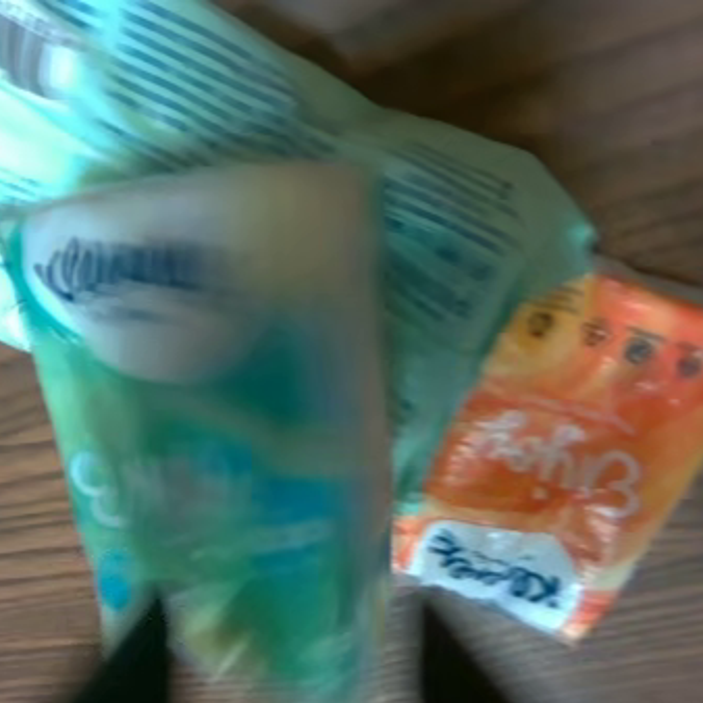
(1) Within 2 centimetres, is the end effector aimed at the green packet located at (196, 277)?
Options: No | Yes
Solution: No
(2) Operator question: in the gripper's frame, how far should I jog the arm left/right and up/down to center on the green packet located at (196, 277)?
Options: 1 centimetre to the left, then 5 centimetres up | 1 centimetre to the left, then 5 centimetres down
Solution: 1 centimetre to the left, then 5 centimetres up
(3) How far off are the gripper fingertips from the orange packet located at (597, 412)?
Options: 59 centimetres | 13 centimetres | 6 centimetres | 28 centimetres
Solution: 6 centimetres
